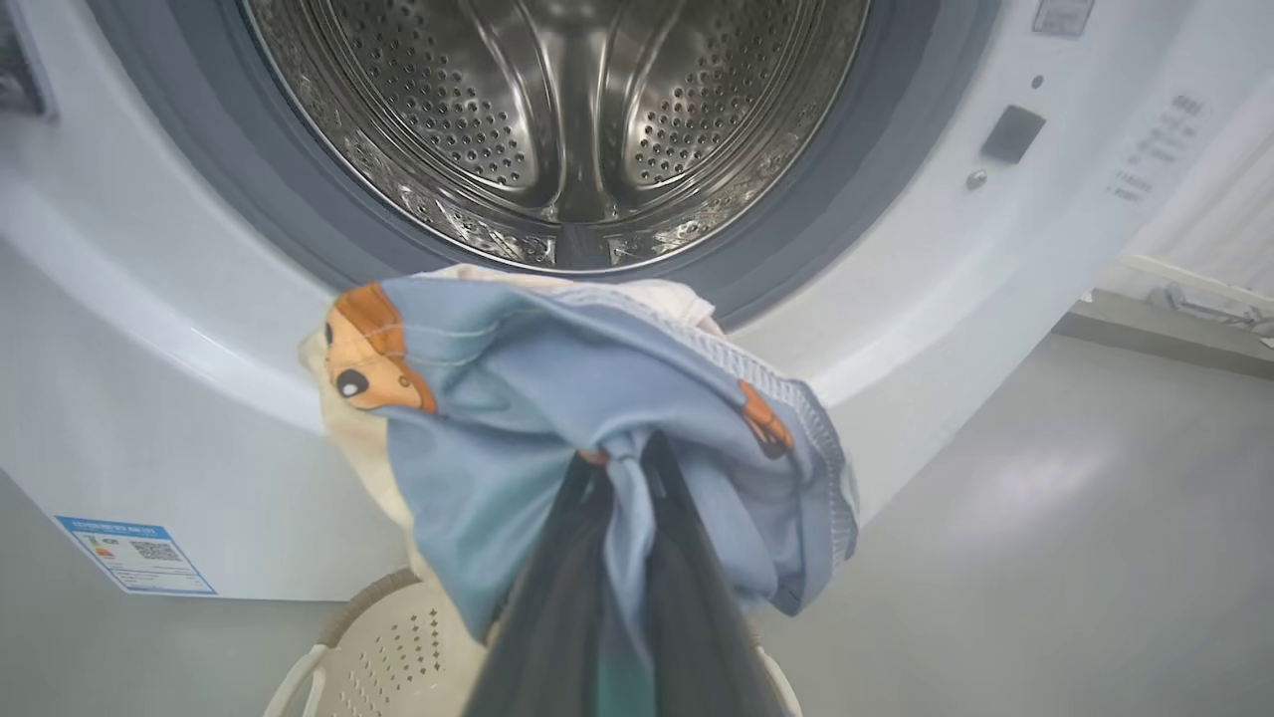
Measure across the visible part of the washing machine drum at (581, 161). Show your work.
Actual size ~ 31.7 cm
Endpoints: (193, 161), (921, 161)
Apparent size = 921 - 193 = 728 px
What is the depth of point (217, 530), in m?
0.314
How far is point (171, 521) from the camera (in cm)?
30.1
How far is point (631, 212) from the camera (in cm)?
58.2
